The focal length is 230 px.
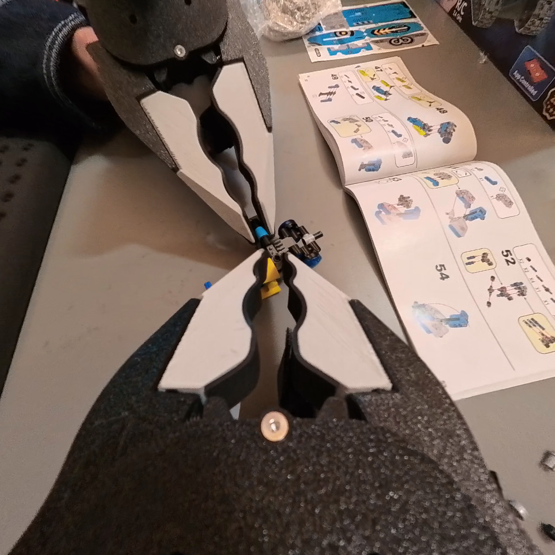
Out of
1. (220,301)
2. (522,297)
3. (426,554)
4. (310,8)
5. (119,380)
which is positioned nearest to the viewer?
(426,554)

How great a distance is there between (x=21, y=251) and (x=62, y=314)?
6.7 centimetres

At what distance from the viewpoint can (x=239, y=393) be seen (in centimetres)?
7.3

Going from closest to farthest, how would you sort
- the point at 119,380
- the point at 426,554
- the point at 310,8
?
the point at 426,554 < the point at 119,380 < the point at 310,8

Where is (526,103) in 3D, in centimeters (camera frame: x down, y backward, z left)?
(-18.8, -25.2, -27.0)

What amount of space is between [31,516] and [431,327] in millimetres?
275

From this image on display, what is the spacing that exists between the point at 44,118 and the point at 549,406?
1.571 feet

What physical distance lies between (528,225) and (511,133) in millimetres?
122

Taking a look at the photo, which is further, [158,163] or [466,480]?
[158,163]

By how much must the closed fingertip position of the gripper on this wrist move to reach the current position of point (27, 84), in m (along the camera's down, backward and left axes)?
(-0.154, -0.052, 0.218)

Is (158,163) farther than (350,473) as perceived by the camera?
Yes

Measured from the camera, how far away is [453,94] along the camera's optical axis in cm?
26.4

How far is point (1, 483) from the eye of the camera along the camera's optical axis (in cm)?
14.2

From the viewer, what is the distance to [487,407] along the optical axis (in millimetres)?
147

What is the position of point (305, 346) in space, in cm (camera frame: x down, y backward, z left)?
(2.2, -7.5, -0.9)

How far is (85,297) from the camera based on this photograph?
18.8 centimetres

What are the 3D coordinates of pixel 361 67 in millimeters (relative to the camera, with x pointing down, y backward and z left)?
(-258, -286, -103)

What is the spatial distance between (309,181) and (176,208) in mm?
130

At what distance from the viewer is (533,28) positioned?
0.765 ft

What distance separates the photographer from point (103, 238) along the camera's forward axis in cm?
20.9

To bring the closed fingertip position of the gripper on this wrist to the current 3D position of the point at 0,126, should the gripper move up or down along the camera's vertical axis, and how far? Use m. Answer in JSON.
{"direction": "up", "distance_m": 0.144}

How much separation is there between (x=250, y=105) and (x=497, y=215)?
206 millimetres

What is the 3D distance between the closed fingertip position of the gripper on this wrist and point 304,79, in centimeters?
26.3

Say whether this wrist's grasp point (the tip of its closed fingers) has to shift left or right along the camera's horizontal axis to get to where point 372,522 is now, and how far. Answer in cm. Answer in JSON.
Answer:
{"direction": "right", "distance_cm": 1.7}

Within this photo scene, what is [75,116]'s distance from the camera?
0.229 m

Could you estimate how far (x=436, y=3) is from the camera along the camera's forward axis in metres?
0.343

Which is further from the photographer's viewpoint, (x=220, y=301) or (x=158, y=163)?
(x=158, y=163)
